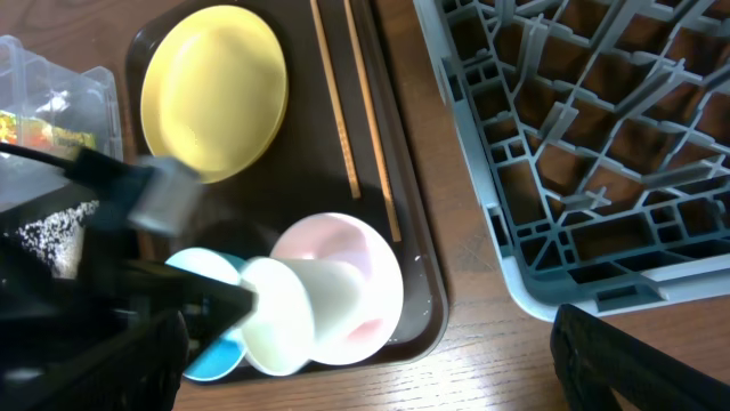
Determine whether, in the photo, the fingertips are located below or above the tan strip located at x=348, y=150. The fingertips appear below the tan strip located at x=348, y=150 in the photo.
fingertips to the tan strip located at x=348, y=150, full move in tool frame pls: It's 14 millimeters left, 25 millimeters down and 257 millimeters forward in the gripper's frame.
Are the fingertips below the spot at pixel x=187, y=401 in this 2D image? No.
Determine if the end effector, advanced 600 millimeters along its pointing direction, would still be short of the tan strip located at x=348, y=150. No.
